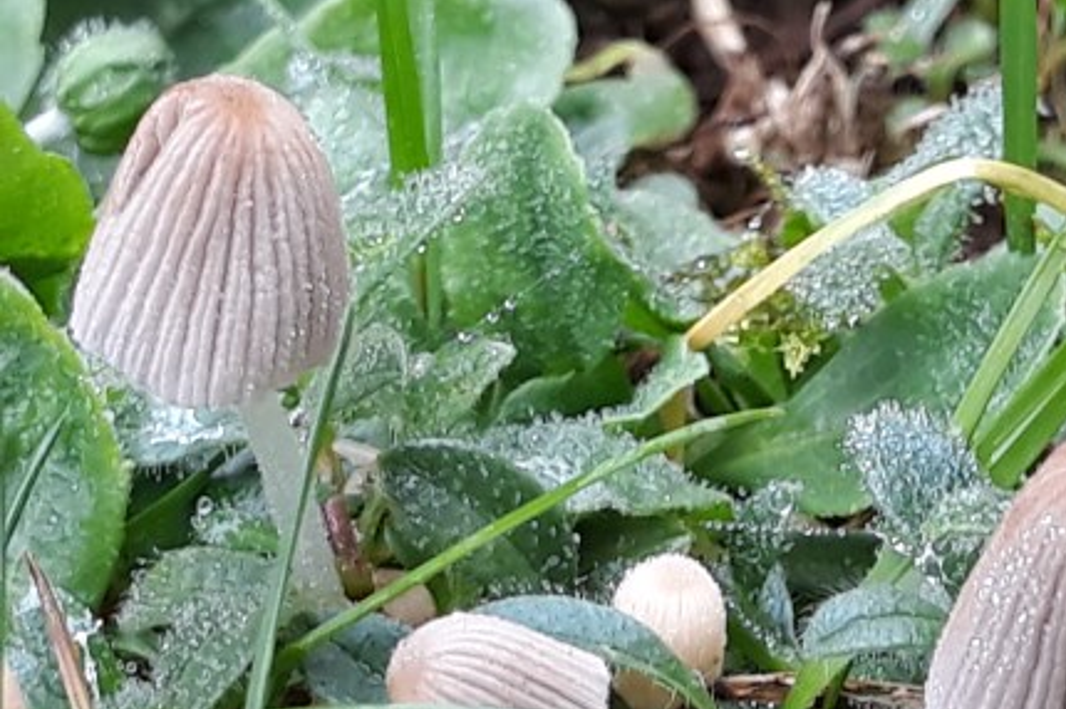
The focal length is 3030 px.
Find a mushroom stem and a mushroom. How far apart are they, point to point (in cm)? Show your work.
Mushroom stem: at (291, 497), depth ≈ 15.7 cm
Mushroom: at (224, 273), depth ≈ 14.3 cm
Difference across the image ≈ 1.0 cm
Depth difference = 15.7 - 14.3 = 1.4 cm
Straight-line distance = √(difference across the image² + depth difference²) = √(1.0² + 1.4²) = 1.7 cm
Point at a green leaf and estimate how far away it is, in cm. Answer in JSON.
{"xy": [876, 375], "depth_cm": 18.3}
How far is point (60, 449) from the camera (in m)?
0.166
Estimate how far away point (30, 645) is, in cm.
15.6
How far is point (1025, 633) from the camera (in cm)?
13.3
